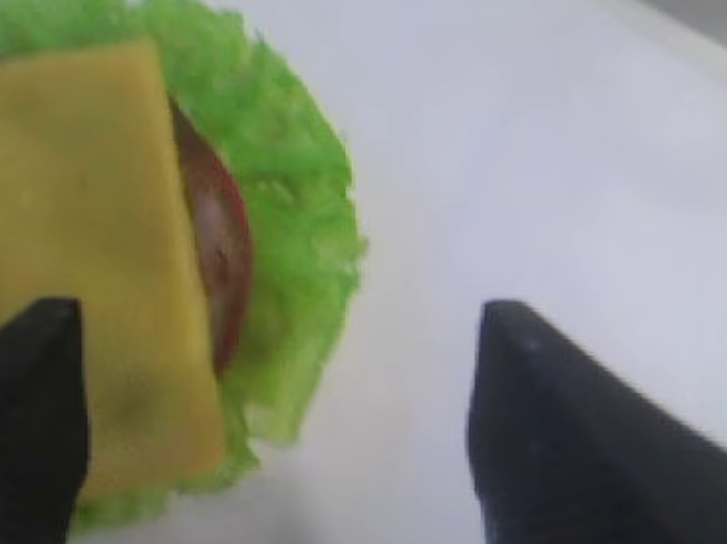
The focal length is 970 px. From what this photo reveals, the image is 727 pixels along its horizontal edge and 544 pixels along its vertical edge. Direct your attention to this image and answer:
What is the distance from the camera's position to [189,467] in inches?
6.57

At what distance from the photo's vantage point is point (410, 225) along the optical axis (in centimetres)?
21.8

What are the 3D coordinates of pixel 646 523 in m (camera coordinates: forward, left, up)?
(0.074, -0.020, -0.018)

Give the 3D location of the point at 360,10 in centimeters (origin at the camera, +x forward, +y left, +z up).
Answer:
(22.1, 0.0, 6.1)

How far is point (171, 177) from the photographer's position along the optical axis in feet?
0.559

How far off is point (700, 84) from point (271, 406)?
119 millimetres

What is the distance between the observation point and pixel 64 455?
112mm

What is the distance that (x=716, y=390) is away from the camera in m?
0.217

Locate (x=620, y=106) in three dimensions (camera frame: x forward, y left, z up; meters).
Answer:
(0.220, -0.057, 0.037)

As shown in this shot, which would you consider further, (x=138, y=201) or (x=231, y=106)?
(x=231, y=106)

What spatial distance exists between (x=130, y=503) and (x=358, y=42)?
0.111 metres

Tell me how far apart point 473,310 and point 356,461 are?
1.62 inches

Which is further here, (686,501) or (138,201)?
(138,201)

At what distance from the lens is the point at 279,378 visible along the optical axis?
18.9cm

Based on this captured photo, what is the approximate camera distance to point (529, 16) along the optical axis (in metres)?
0.222

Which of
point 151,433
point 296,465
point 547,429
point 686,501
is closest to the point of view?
point 686,501

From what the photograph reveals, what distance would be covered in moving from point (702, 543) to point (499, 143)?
15.7 centimetres

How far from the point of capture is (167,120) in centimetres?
17.4

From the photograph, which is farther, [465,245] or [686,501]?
[465,245]

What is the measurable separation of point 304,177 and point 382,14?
52mm

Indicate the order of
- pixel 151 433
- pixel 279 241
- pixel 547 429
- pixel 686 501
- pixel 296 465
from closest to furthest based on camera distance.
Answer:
pixel 686 501
pixel 547 429
pixel 151 433
pixel 279 241
pixel 296 465

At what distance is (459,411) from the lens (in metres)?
0.216

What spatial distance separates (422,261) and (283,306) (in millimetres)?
40
